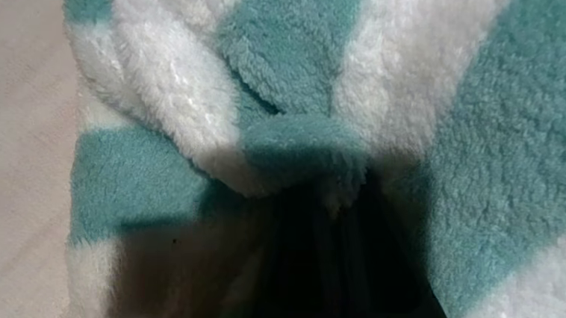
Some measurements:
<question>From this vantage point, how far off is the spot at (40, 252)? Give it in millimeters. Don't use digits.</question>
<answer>one hundred twenty-four millimetres</answer>
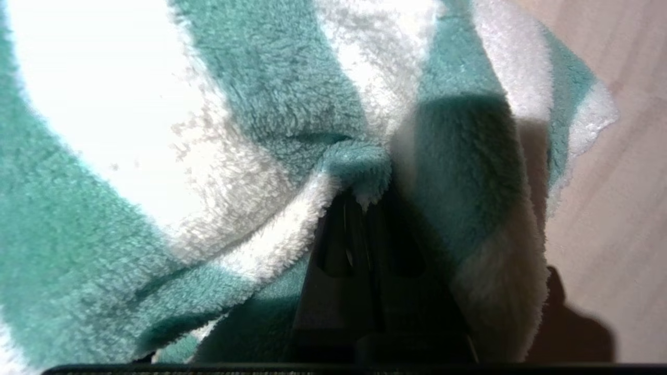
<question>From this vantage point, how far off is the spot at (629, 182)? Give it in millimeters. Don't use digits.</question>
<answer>one hundred thirty-four millimetres</answer>
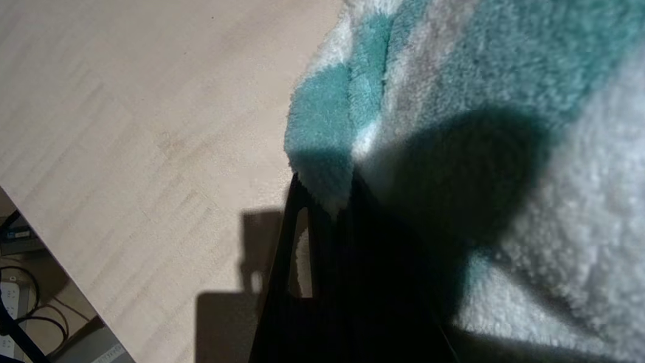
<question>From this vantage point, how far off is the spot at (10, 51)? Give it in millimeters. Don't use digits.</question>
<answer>one hundred eighty-five millimetres</answer>
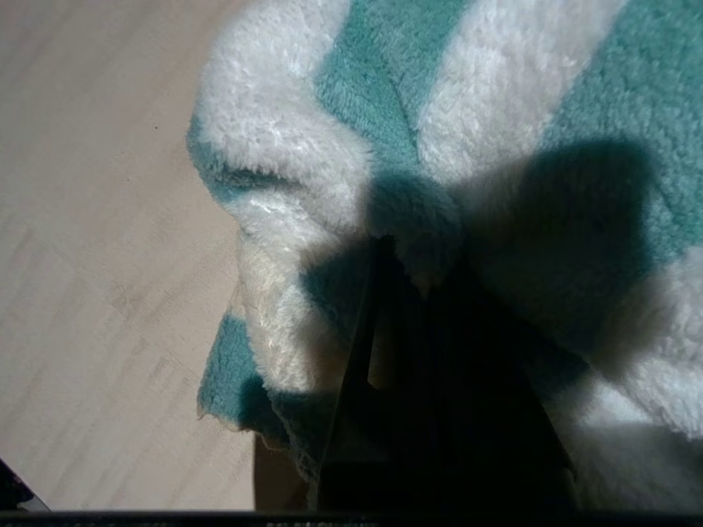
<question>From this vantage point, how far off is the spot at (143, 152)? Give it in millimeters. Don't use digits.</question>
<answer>one hundred sixty-nine millimetres</answer>
